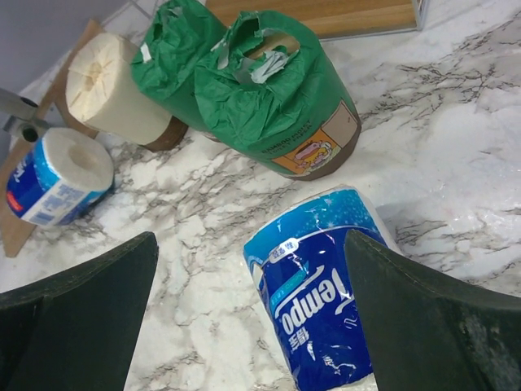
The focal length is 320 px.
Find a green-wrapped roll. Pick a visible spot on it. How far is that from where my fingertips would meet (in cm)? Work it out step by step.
Where the fingertips would meet: at (249, 239), depth ≈ 14.9 cm
Green-wrapped roll: at (273, 99), depth ≈ 22.5 cm
Ahead = object depth − fingertip depth = 22.5 − 14.9 = 7.6 cm
Right of the fingertips ≈ 1.4 cm
Down from the fingertips ≈ -8.8 cm
Straight-line distance = √(ahead² + right² + down²) = √(7.6² + 1.4² + (-8.8)²) = 11.7 cm
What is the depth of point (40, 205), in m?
0.439
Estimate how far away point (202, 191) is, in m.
0.399
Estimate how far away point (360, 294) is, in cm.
12.4
